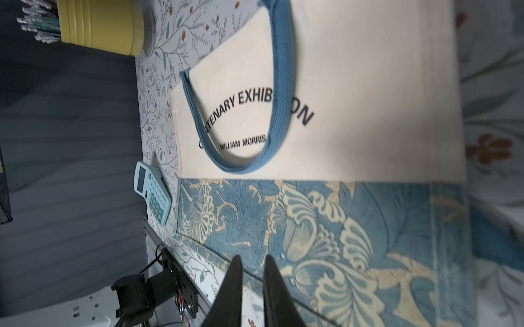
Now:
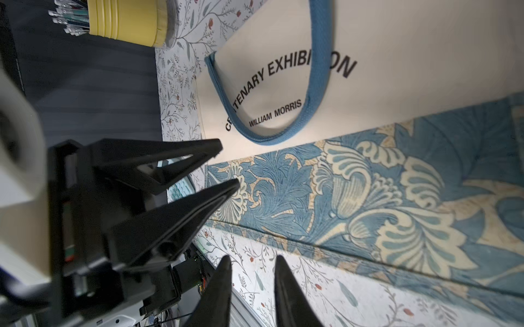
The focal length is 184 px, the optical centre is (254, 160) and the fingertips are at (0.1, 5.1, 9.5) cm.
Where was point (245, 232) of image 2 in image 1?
[208, 254]
